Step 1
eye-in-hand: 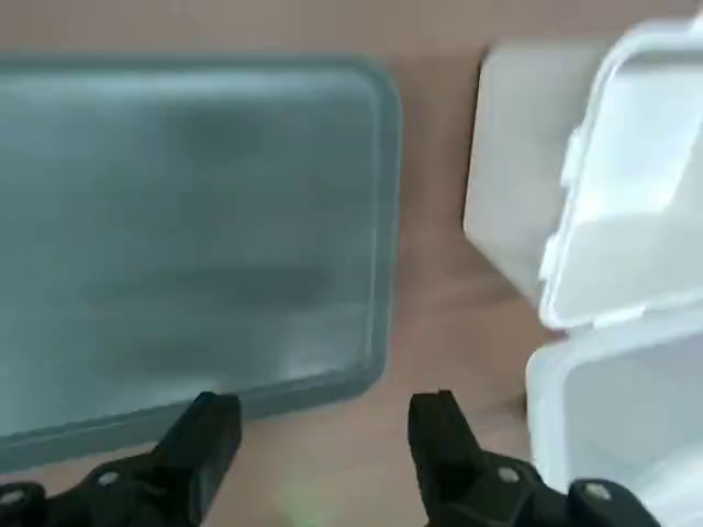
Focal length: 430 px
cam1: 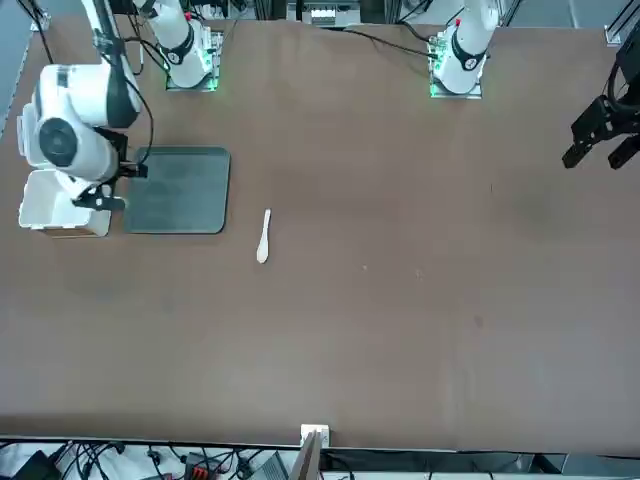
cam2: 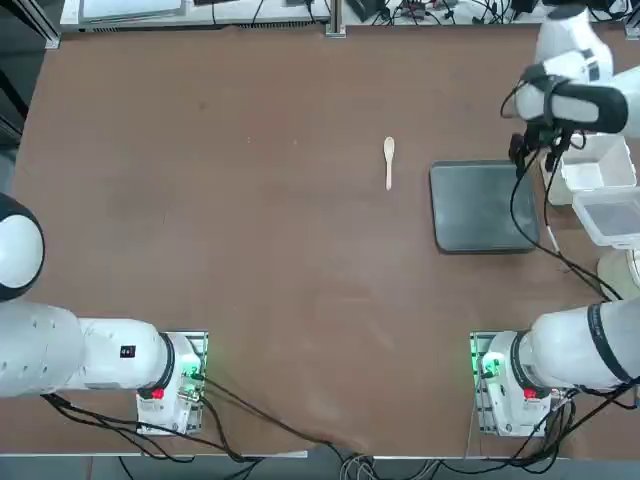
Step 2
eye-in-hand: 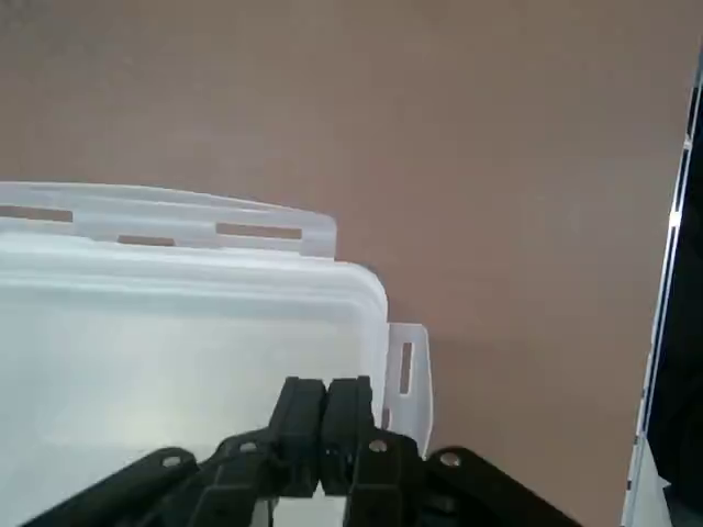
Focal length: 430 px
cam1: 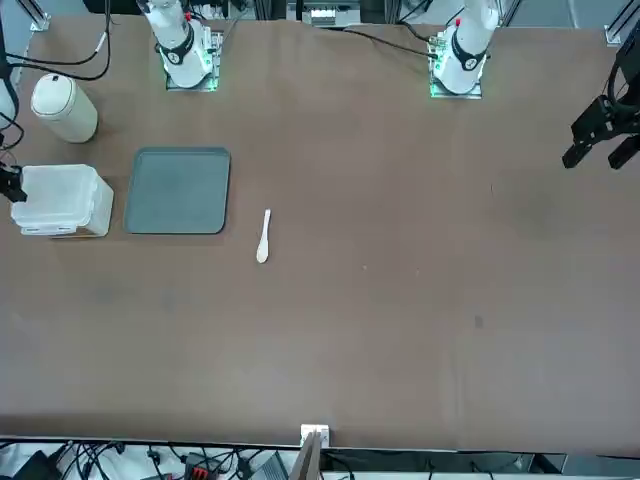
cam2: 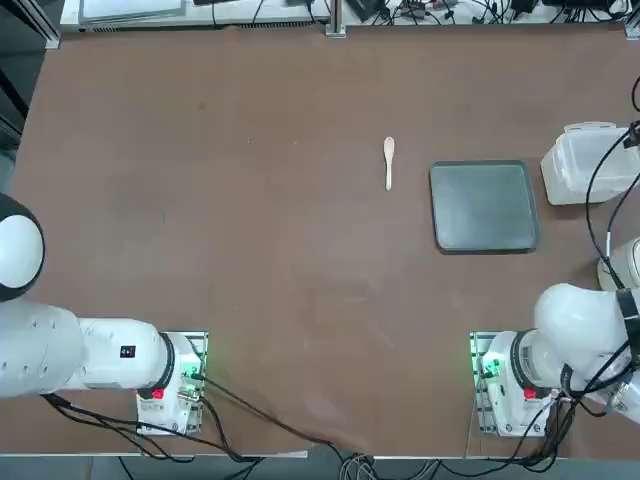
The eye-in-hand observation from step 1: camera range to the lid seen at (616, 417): 358 mm.
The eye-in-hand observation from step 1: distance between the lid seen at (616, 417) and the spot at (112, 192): 413 mm.
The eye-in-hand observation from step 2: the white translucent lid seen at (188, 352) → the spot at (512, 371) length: 244 mm.
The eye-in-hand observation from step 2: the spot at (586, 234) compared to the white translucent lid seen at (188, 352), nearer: The white translucent lid seen at (188, 352).
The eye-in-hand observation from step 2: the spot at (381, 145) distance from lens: 312 mm.
